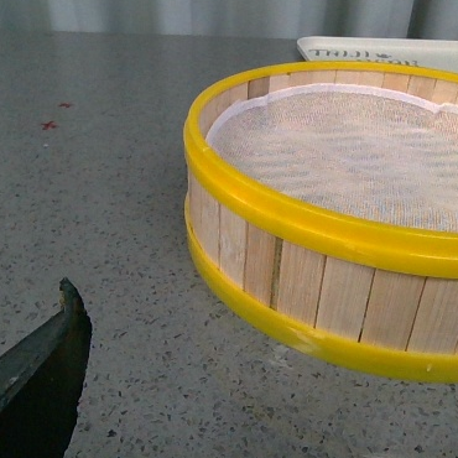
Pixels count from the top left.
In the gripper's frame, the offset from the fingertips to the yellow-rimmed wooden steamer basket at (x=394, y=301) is 2 inches to the right, 2 inches down and 2 inches forward.
